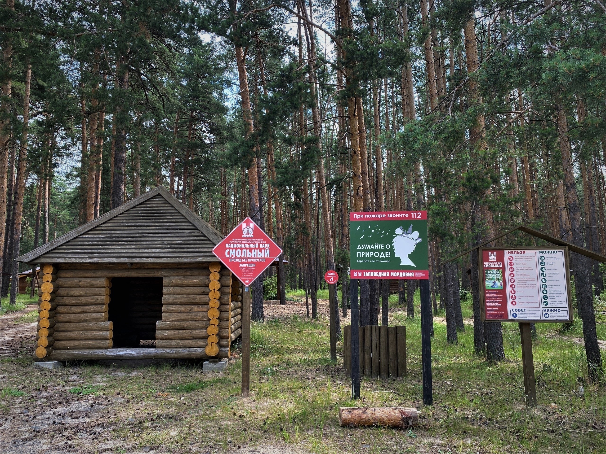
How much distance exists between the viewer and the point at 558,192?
14.1 meters

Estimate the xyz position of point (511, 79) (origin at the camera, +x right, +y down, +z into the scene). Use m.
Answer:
(3.85, -2.73, 7.15)

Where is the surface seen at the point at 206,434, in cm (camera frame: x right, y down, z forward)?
(-132, 284, 529)

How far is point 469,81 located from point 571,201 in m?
3.65

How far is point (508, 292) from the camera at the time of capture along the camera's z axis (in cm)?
645

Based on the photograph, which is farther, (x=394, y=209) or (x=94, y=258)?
(x=394, y=209)

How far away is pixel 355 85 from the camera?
9961mm

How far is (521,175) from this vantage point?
36.3 metres

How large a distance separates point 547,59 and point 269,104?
608 cm

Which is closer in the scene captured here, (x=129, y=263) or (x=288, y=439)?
(x=288, y=439)

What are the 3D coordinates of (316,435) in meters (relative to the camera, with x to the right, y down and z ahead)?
(0.18, 2.79, 5.19)

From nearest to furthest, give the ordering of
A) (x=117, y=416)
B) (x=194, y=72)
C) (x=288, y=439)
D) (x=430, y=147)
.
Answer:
(x=288, y=439)
(x=117, y=416)
(x=430, y=147)
(x=194, y=72)

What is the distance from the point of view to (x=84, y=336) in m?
9.24

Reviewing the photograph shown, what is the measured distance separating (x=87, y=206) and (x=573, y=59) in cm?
1662

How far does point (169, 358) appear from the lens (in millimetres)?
9281

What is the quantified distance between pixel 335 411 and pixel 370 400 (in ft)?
2.61

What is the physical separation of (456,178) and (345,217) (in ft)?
35.0

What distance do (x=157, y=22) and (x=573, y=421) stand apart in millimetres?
13632

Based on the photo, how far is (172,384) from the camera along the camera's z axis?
7.93 meters

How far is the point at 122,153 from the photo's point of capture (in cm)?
1431

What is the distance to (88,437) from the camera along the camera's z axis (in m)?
5.28

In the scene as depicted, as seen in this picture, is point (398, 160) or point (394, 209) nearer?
point (398, 160)

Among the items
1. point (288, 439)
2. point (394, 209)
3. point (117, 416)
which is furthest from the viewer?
point (394, 209)
